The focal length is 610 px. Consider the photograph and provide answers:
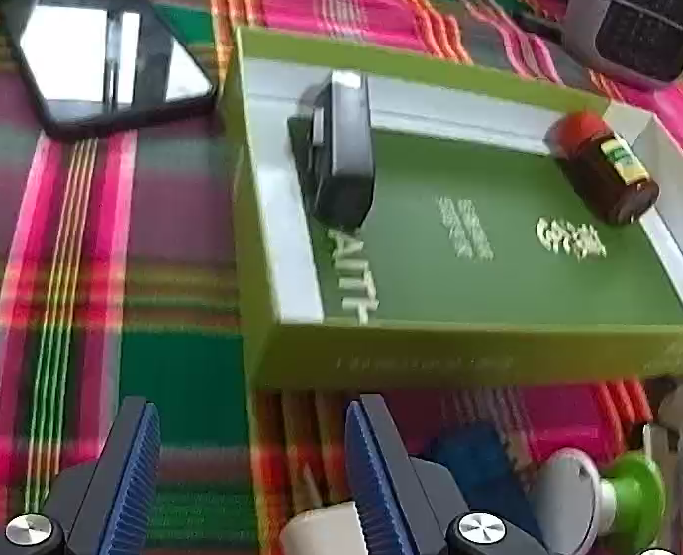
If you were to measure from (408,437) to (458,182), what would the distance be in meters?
0.123

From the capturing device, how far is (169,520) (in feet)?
0.459

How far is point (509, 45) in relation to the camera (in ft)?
1.222

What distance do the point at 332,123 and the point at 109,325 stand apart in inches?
4.21

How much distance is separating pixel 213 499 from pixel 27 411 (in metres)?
0.055

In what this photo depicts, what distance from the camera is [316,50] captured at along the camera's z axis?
24.2 cm

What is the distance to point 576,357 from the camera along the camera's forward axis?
0.189 metres

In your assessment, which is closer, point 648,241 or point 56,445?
point 56,445

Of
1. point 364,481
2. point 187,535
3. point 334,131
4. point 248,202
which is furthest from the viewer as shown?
point 334,131

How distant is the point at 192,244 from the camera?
19.6 centimetres

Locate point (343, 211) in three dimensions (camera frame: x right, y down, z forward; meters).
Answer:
(0.001, -0.023, 0.212)

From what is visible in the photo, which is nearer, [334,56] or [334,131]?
[334,131]

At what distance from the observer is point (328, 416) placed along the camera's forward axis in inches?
6.83

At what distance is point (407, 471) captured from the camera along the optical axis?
9.7 centimetres

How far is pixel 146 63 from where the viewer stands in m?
0.238

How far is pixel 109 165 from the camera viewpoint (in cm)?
20.7

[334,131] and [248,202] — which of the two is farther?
[334,131]

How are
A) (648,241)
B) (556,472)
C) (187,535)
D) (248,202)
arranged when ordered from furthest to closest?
(648,241)
(248,202)
(556,472)
(187,535)

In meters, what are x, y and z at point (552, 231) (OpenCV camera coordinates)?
(0.094, -0.020, 0.259)

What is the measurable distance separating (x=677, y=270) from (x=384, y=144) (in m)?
0.162

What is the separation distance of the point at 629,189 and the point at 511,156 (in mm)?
60

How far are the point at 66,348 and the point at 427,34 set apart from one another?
0.286m

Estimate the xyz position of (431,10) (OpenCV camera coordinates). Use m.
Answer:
(0.065, -0.178, 0.381)
